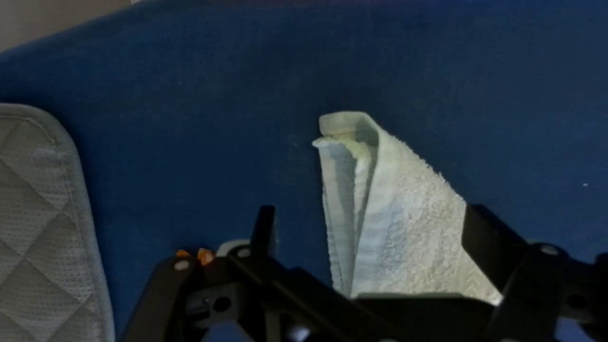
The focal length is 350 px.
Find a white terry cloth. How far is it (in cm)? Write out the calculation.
Pixel: (413, 228)
Opposite edges: (325, 221), (465, 201)
Size in the image = √((465 − 325)² + (221 − 201)²) = 141 px
Actual size ≈ 9.0 cm
Distance = focal length × actual size ÷ size in the image = 350 × 9.0 ÷ 141 = 22.3 cm
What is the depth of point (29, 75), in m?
0.228
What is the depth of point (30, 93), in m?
0.231
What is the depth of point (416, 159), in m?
0.210
